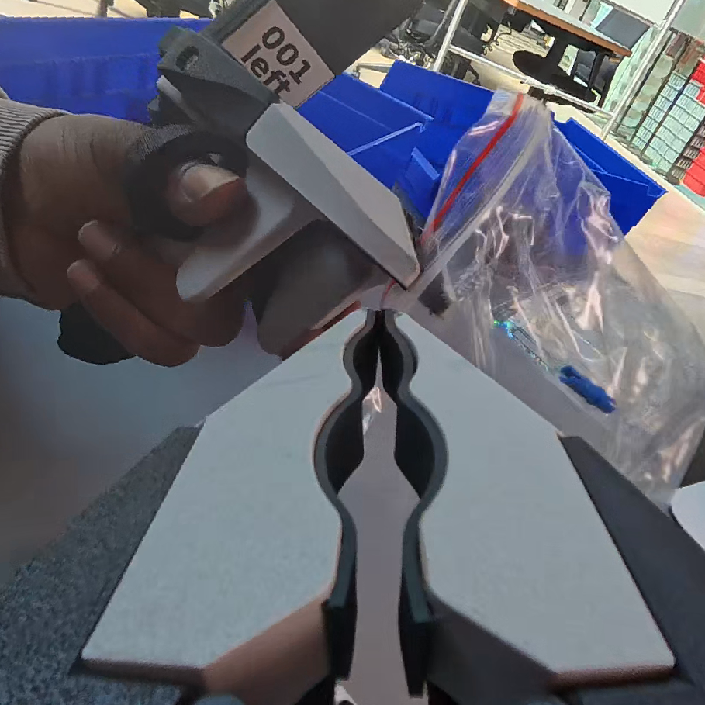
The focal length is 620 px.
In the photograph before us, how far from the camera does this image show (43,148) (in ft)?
0.786

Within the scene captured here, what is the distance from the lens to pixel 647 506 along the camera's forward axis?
3.16 inches

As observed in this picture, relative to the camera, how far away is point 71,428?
30.8 cm

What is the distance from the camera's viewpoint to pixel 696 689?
0.194 ft

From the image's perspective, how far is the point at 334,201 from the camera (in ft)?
0.503

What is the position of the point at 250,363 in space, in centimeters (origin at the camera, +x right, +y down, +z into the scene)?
(-6.2, 0.7, 39.0)

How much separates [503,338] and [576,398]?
0.080ft

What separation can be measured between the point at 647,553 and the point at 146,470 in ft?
0.221

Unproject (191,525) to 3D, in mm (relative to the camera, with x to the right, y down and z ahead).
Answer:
(-20, 22, 80)

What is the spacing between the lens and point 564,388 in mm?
157

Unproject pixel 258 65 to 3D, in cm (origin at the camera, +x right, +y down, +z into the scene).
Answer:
(-3.7, -11.5, 25.8)

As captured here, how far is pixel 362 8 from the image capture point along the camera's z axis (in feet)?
0.823

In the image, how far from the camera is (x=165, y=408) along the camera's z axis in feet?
1.108

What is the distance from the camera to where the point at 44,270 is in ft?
0.836
